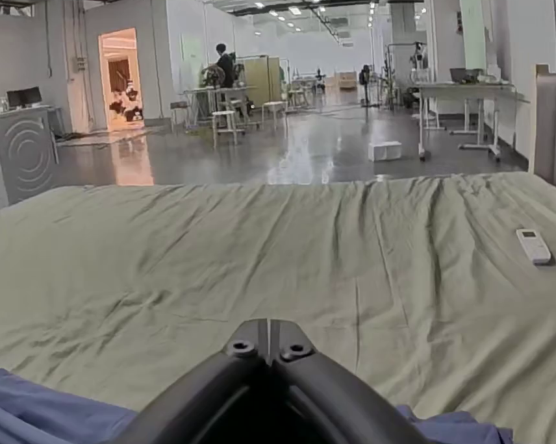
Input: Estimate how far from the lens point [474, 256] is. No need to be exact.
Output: 67 cm
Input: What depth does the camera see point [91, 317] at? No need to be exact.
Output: 58 cm
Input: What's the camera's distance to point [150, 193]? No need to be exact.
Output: 128 cm
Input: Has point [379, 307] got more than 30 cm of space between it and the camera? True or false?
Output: True
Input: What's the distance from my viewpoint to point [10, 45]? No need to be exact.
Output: 586 cm
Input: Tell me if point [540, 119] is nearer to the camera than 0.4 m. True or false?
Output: False
